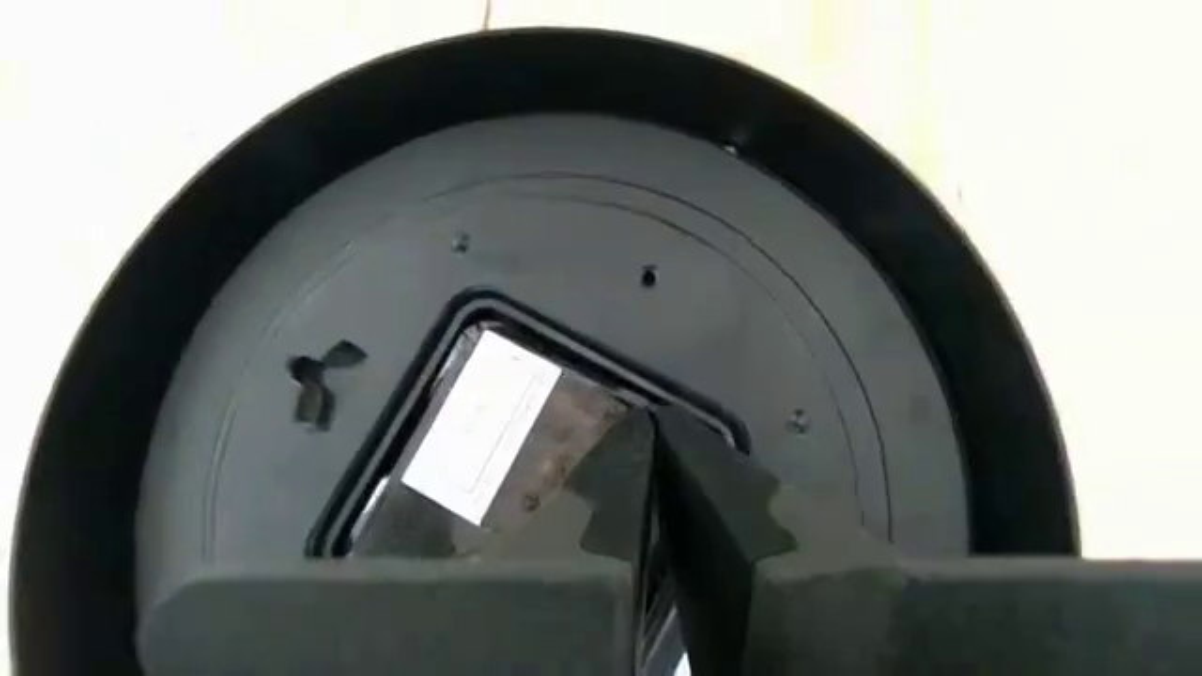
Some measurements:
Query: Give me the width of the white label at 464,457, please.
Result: 0.019 metres
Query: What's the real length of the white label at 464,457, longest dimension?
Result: 0.036 metres
